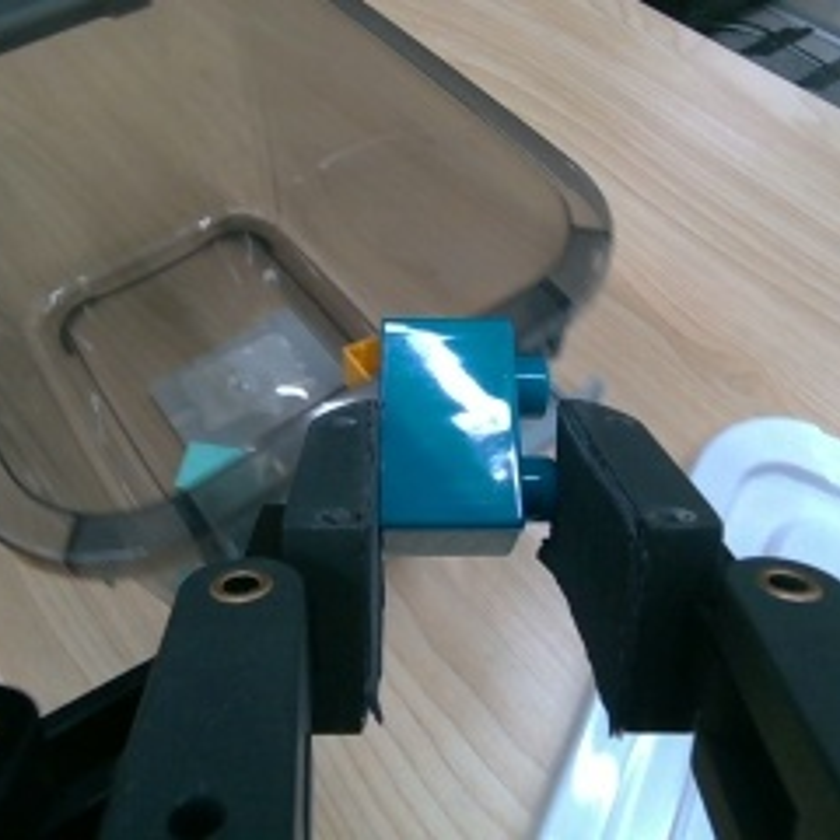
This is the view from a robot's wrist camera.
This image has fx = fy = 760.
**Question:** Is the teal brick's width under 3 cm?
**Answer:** Yes

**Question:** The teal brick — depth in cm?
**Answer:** 9.8 cm, roughly.

